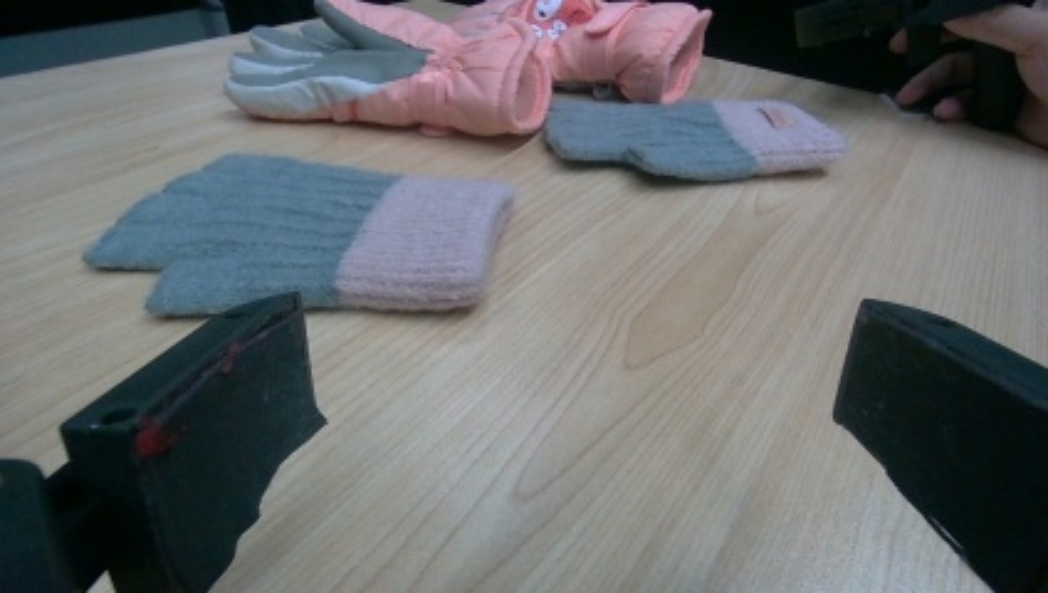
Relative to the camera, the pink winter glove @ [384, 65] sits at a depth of 30.9 centimeters.
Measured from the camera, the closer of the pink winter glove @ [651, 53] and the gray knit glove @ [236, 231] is the gray knit glove.
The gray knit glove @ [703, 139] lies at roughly 29.0 centimeters from the camera.
